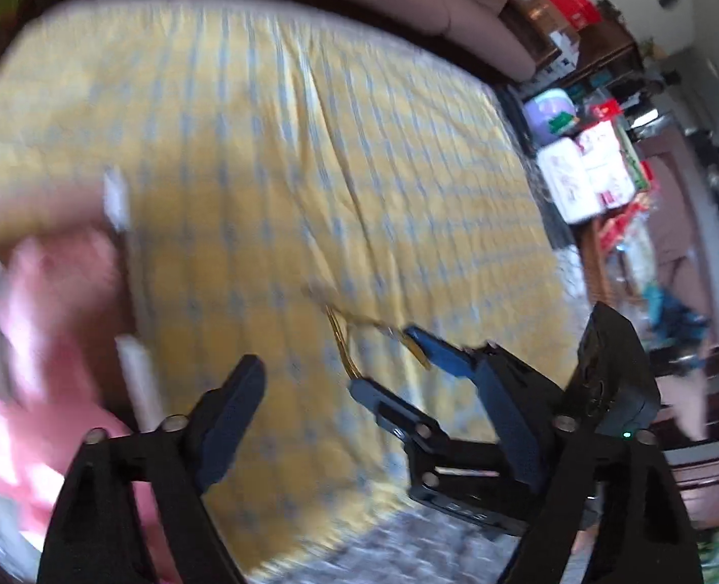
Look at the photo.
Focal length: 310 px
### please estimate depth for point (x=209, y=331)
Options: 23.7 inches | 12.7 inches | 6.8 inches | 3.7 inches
6.8 inches

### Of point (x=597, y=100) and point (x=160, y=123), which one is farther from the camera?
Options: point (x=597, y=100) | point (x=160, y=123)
point (x=597, y=100)

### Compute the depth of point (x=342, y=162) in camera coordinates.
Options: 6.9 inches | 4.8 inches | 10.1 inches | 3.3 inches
10.1 inches

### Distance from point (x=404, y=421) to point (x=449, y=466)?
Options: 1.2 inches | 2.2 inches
1.2 inches

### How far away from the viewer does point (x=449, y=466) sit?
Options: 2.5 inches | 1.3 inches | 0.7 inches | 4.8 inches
4.8 inches

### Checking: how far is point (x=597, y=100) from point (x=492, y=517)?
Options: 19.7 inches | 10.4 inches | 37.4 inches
37.4 inches

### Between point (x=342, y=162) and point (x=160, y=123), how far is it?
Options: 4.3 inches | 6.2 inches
6.2 inches

